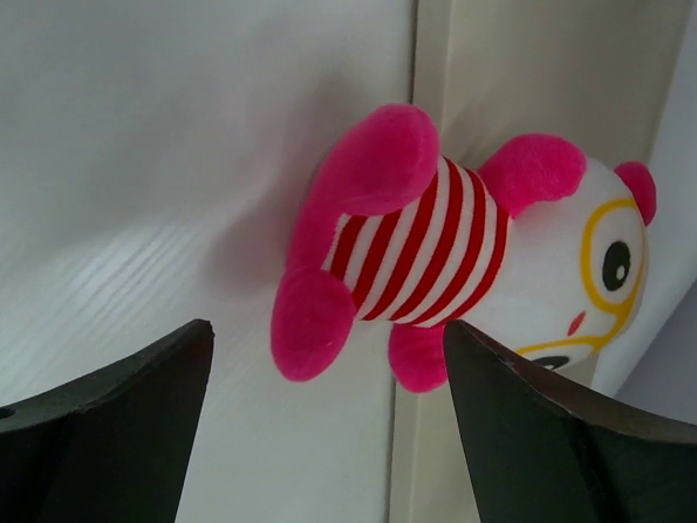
What is the direct line distance between the bottom board seen at (x=526, y=50) and the spot at (x=616, y=121)?
=> Just about 12.0 centimetres.
Ranking the bottom board seen at (x=526, y=50) and the spot at (x=366, y=460) by distance from the camera, which comes out farther?
=> Probably the spot at (x=366, y=460).
Find the depth of the spot at (x=79, y=273).
=> About 17.3 centimetres from the camera.
What's the camera depth reading for the spot at (x=158, y=102)?
=> Roughly 17.0 centimetres.
What's the camera depth reading for the spot at (x=179, y=445)?
=> It's 11.6 centimetres away.
Hey, which is nearer the camera, the spot at (x=161, y=322) or the spot at (x=616, y=121)?
=> Looks like the spot at (x=161, y=322).
Check whether the distance from the camera to the spot at (x=130, y=227) is below 30 centimetres. Write 1 for yes and 0 for no.
=> 1
How far is it from the spot at (x=161, y=322) over to the spot at (x=179, y=445)?
=> My estimate is 9.5 centimetres.
